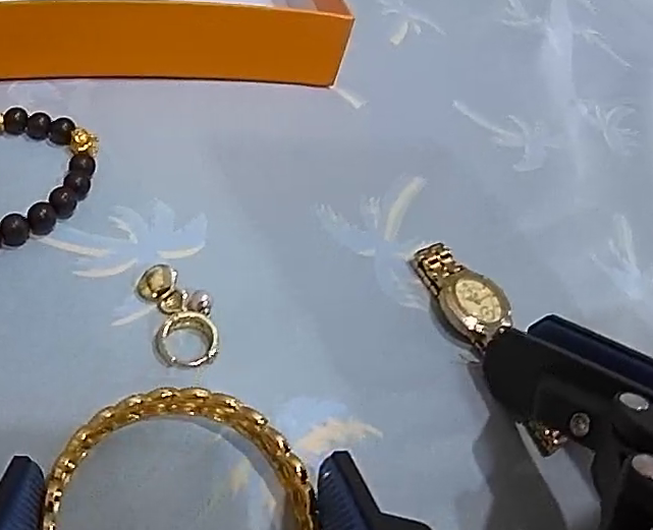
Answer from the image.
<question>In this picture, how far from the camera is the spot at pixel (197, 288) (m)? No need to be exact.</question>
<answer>About 0.16 meters.</answer>
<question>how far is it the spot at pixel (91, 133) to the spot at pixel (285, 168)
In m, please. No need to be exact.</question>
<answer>About 0.06 meters.</answer>
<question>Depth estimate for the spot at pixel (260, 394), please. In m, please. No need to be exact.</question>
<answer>About 0.14 meters.</answer>
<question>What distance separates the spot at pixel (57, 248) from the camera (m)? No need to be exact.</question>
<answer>About 0.15 meters.</answer>
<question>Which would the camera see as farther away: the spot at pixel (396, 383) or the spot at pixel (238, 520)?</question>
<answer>The spot at pixel (396, 383).</answer>
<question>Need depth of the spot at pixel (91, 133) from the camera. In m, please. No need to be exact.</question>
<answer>About 0.18 meters.</answer>
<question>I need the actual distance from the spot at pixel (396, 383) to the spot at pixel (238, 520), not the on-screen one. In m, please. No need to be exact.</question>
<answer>About 0.06 meters.</answer>
